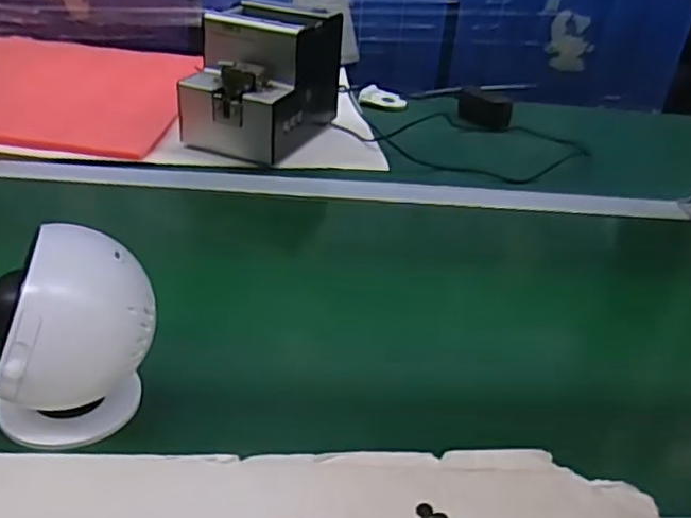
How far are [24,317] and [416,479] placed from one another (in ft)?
0.78

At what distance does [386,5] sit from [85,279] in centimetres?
86.5

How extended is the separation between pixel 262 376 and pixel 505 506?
2.827ft

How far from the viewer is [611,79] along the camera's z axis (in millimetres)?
1215

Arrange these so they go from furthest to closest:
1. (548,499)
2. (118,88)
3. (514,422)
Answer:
(514,422) > (118,88) > (548,499)

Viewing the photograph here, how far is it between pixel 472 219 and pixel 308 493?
940 millimetres

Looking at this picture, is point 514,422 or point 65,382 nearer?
point 65,382

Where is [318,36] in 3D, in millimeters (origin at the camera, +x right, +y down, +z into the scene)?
(-31, -260, 797)

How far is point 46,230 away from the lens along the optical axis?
387mm

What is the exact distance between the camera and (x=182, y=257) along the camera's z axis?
1.20m

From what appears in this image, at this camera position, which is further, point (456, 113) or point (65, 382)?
point (456, 113)

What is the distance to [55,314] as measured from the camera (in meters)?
0.36

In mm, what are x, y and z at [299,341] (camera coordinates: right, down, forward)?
(-84, 151, 1253)

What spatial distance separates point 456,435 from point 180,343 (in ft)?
1.78

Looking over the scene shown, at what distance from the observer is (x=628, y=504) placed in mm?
404

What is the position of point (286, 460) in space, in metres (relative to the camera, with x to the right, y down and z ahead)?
(-0.035, 0.120, 0.409)

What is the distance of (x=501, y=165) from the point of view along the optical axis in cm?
86.8

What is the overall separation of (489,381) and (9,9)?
1.04 meters

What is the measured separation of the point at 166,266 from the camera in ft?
3.95

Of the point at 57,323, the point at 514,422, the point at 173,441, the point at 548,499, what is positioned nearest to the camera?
the point at 57,323

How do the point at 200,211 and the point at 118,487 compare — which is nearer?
the point at 118,487

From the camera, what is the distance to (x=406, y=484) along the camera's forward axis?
0.40 meters

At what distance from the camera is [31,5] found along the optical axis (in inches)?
41.87
